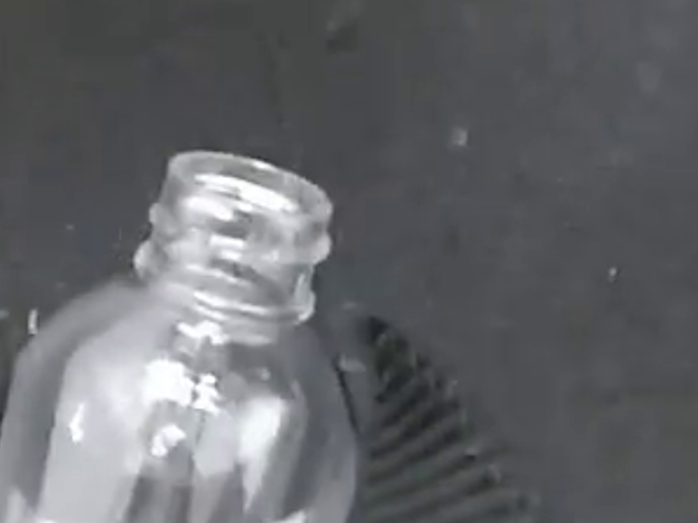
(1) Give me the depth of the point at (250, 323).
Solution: That's 10.9 centimetres.
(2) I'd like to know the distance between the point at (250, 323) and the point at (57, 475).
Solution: About 2.5 centimetres, straight-line.
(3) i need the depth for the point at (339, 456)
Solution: The depth is 11.3 centimetres.
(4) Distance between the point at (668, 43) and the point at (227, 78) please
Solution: 5.0 centimetres or so.
